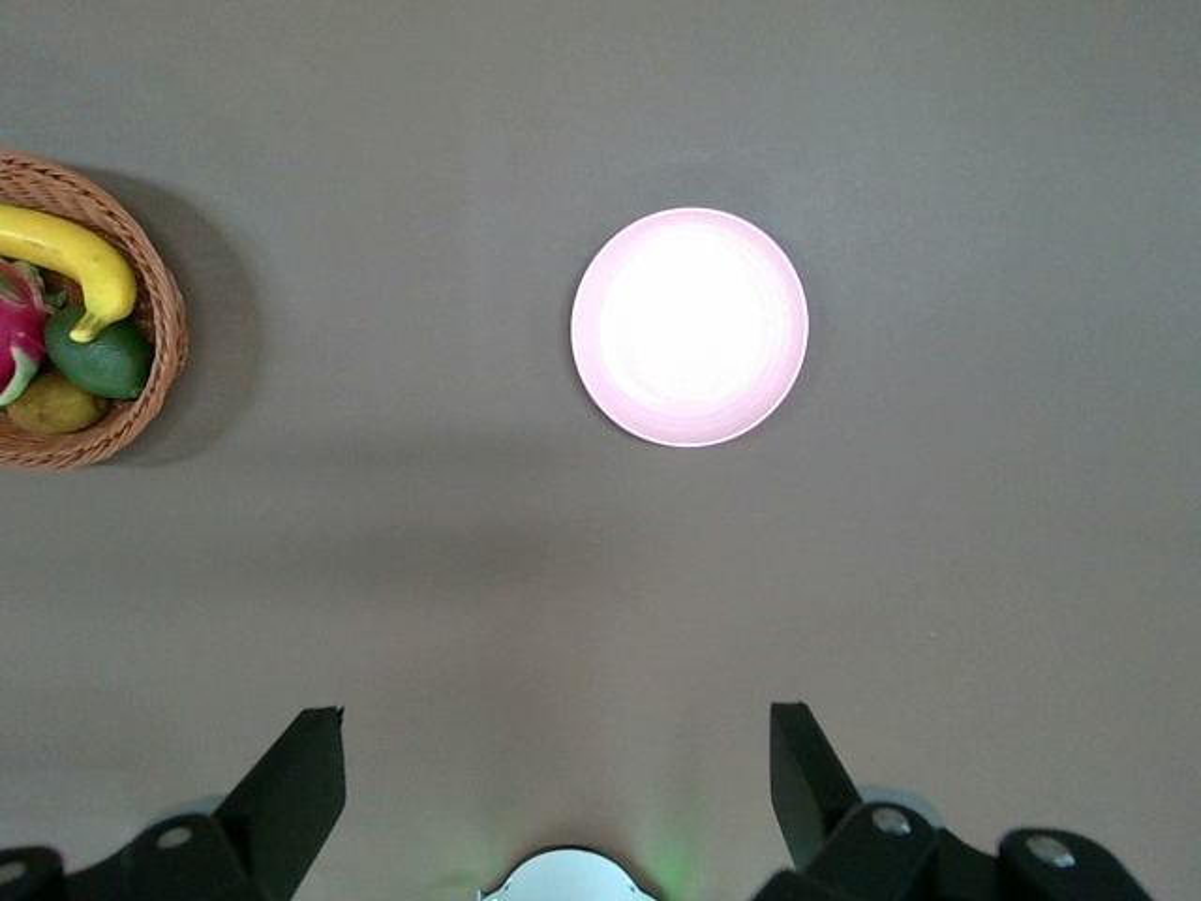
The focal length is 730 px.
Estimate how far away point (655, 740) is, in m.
0.699
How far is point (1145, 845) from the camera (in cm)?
71.6
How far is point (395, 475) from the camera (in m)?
0.655
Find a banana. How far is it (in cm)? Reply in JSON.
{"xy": [51, 243], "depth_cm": 55.9}
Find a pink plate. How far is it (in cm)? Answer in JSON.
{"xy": [689, 318], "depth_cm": 62.2}
